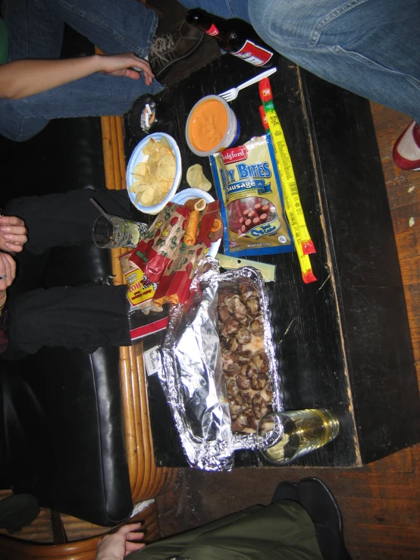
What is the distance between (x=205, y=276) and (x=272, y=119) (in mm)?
530

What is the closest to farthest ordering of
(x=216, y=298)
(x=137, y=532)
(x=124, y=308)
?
(x=216, y=298), (x=124, y=308), (x=137, y=532)

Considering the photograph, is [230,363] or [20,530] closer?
[230,363]

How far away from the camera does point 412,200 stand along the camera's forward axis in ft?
4.68

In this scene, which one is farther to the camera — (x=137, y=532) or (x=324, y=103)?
(x=137, y=532)

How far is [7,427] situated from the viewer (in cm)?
190

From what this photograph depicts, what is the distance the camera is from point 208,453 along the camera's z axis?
121cm

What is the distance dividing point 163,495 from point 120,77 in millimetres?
2194

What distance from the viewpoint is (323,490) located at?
5.35ft

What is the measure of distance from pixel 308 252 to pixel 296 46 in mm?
525

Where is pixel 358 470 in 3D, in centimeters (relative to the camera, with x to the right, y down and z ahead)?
(61, 79, 158)

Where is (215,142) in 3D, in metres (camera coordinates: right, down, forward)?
(0.02, -0.45, 1.23)

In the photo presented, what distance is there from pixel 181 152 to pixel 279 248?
21.2 inches

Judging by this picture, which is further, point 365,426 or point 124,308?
point 124,308

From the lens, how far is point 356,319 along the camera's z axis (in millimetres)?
1114

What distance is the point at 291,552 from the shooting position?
1342 millimetres

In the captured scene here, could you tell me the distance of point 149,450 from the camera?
1.61 metres

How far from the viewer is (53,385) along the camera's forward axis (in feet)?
5.66

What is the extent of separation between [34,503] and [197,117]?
1843mm

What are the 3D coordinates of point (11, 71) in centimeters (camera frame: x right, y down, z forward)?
(-74, -77, 141)

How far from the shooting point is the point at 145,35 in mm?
1655

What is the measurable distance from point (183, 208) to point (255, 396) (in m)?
0.65

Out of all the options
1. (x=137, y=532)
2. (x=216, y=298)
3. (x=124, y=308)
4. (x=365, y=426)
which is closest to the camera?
(x=365, y=426)
